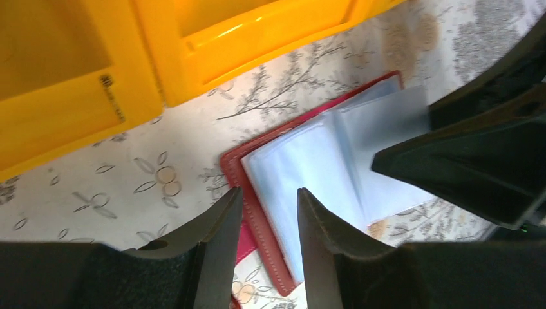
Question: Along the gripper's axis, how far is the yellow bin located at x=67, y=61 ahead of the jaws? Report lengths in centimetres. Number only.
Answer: 2.3

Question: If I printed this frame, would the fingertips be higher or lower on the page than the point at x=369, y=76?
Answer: lower

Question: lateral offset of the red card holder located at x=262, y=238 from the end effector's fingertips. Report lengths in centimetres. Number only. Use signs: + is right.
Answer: -0.5

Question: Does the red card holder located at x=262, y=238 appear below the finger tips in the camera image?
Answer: yes

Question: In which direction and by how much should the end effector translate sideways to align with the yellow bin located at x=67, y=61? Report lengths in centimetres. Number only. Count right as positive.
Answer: -8.5

